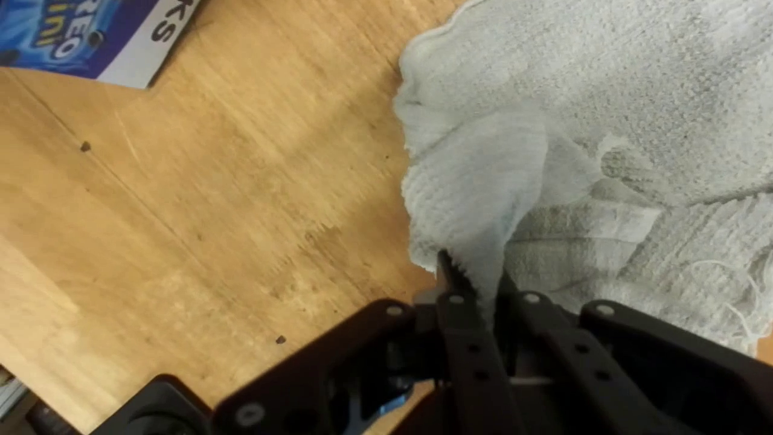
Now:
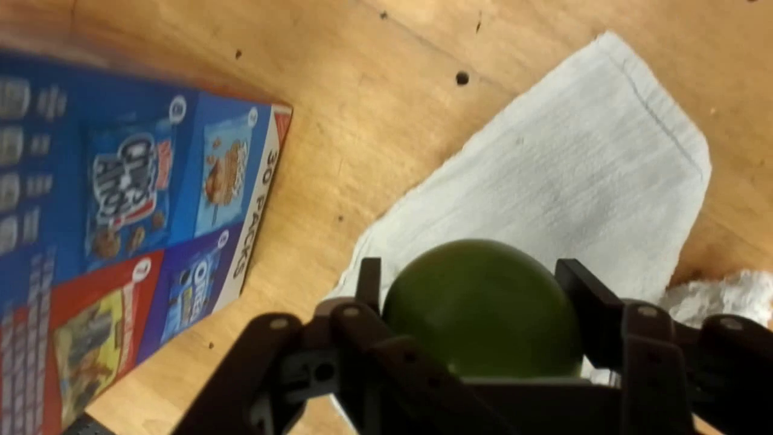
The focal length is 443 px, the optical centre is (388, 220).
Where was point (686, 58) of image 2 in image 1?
out of view
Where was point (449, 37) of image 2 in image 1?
out of view
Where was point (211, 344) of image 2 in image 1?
[86, 145]
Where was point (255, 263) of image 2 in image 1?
[197, 29]
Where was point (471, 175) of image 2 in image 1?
out of view
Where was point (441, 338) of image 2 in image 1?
moved
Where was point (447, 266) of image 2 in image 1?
out of view
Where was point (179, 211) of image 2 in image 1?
out of view
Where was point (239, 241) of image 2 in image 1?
out of view
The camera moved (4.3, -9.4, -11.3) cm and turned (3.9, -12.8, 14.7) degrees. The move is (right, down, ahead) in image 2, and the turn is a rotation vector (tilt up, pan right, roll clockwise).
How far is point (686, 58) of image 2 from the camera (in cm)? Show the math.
In image 1: out of view, so can't triangulate
Depth ≈ 27.6 cm
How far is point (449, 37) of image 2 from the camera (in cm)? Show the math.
In image 1: out of view, so can't triangulate
Depth ≈ 30.2 cm
